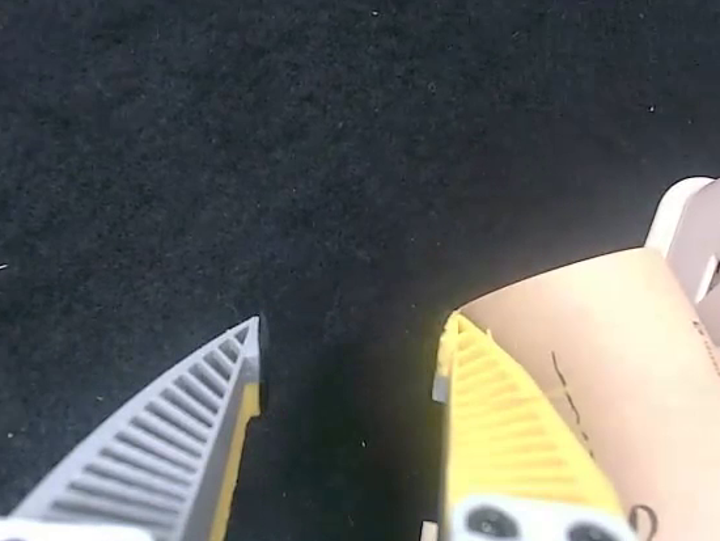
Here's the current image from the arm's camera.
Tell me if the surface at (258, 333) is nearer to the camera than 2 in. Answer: No
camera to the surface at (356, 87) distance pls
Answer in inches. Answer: 7.5 in
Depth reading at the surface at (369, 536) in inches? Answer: 6.4 in
